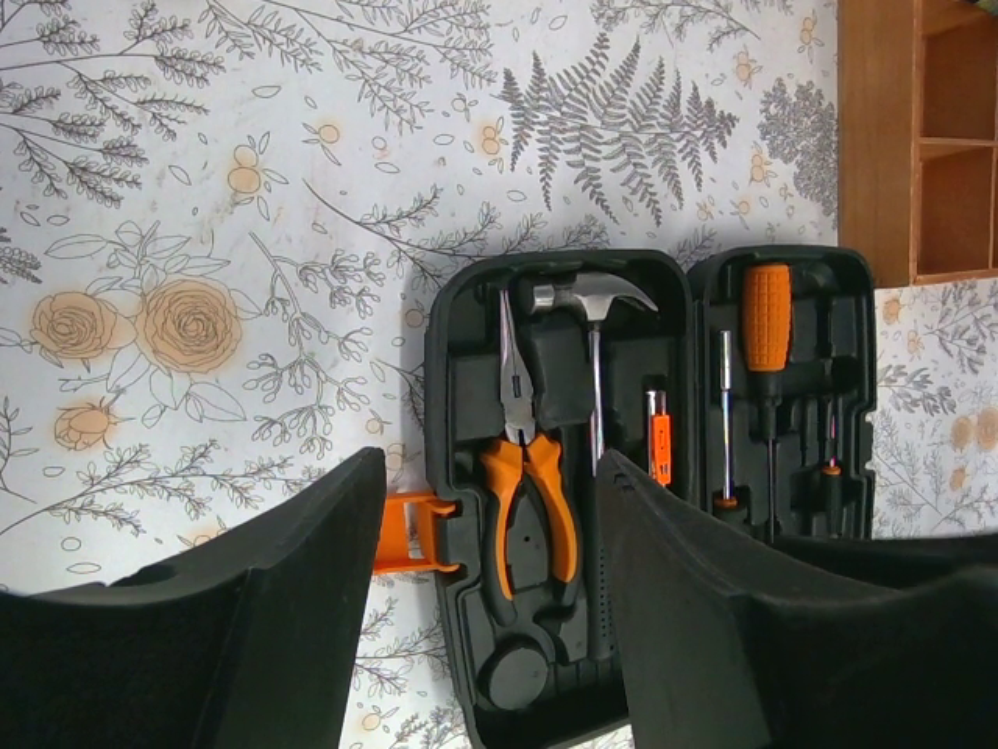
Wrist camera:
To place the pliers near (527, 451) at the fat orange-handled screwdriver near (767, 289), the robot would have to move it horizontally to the right in the image.
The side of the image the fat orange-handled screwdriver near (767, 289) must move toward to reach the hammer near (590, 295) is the left.
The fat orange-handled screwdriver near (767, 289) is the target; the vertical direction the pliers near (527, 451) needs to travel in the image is up.
